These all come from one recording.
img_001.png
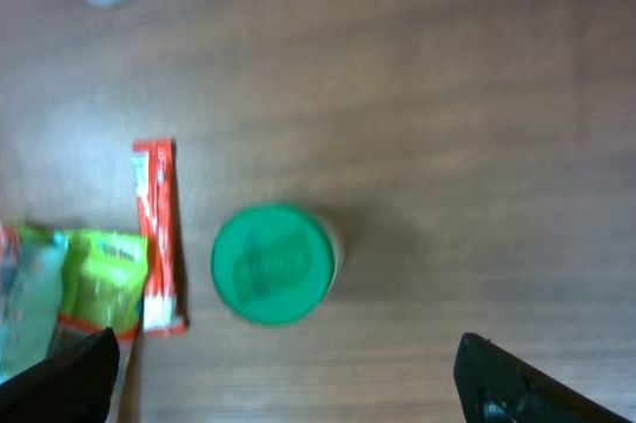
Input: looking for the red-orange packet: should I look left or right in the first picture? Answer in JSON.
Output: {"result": "left"}
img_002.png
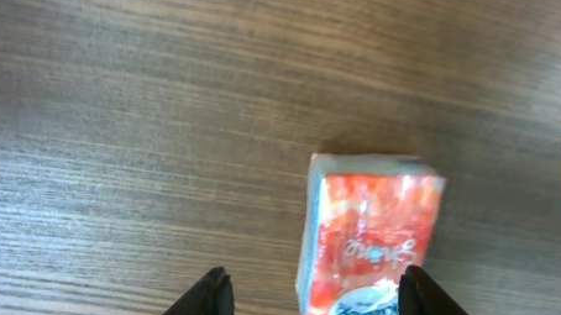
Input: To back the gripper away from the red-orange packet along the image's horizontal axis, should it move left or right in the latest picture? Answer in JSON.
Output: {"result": "left"}
